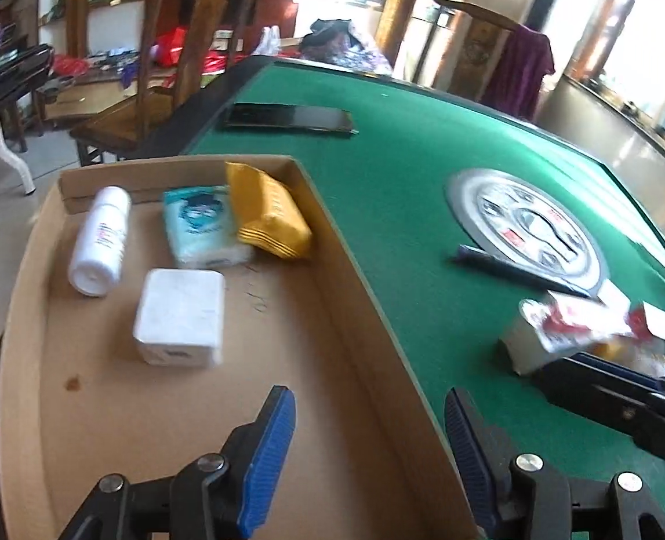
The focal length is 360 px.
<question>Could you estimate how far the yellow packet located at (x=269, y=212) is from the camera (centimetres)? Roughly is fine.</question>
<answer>21 centimetres</answer>
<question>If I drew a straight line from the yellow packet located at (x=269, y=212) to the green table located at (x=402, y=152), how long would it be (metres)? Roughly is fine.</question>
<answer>0.26 metres</answer>
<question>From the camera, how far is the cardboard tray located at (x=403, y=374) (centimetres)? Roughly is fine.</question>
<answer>17 centimetres</answer>
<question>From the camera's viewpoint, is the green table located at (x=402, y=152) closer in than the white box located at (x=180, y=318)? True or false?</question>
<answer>false</answer>
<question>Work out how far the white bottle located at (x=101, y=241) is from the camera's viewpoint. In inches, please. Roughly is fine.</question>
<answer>7 inches</answer>
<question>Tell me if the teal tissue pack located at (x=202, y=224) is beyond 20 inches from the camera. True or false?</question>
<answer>false</answer>
